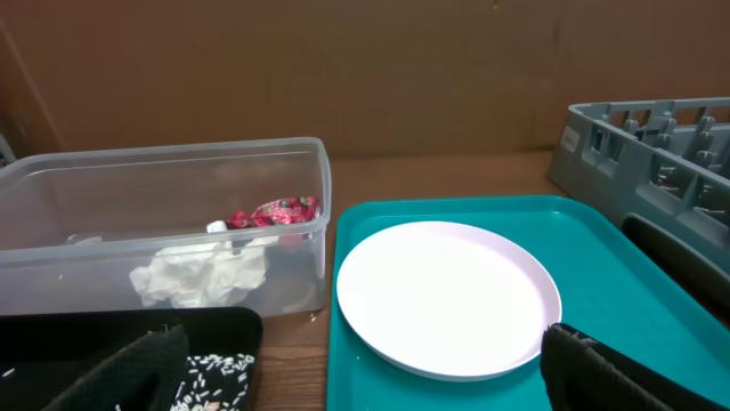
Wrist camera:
[request] What distance is the white tissue at (196,275) from the robot's fingertips in meters?
[reply] 0.224m.
[request] Is the smaller plate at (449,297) further left than the gripper is? Return a boolean.
[reply] False
[request] Robot self-check: advance 0.1m in gripper direction; still short of the smaller plate? Return a boolean.
[reply] True
[request] Do I correct left or right to get aligned with the tray at (627,306)?
[reply] Right.
